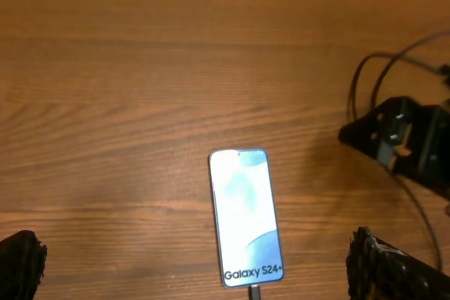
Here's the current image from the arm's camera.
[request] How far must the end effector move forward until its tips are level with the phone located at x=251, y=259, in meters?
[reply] Close to 0.206 m.
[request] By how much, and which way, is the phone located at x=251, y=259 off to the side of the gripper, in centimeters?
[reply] 6.0 cm right, roughly.
